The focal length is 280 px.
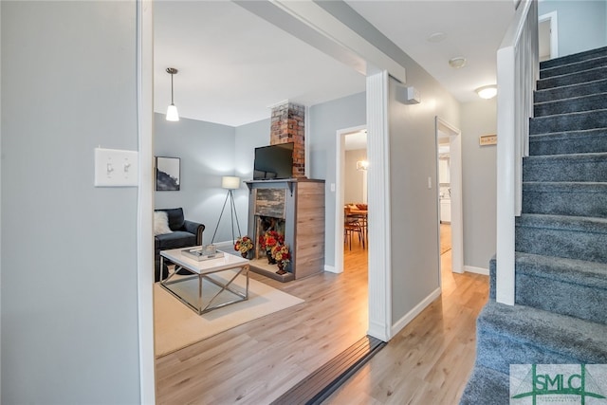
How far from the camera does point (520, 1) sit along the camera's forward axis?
1.87m

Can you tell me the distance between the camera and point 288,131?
4223 mm

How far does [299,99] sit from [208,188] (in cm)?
275

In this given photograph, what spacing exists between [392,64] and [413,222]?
1.39 metres

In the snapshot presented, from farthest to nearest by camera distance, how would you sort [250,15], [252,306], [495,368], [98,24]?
[252,306]
[250,15]
[495,368]
[98,24]

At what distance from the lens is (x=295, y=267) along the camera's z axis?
3.82 meters

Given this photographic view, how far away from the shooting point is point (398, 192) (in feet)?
7.90

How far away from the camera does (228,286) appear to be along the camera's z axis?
10.7 ft

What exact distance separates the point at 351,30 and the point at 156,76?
246 cm

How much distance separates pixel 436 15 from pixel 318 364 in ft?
8.61

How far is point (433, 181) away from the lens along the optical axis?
10.3 feet

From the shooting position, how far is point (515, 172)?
1430 mm

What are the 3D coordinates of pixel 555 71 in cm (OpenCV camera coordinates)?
(252, -131, 283)

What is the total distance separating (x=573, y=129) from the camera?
2.10 m

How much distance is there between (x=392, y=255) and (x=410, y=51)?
6.01 ft

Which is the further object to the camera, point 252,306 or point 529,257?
point 252,306

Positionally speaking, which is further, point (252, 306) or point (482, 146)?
point (482, 146)

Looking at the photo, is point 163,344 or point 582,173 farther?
point 163,344

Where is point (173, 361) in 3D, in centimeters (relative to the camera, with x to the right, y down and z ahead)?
(-90, 110, 196)

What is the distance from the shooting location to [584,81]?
250 cm

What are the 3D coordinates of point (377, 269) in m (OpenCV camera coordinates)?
(0.59, 0.53, 2.24)

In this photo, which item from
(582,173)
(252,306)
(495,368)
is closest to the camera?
(495,368)

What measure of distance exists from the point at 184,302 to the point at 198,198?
2.96 meters
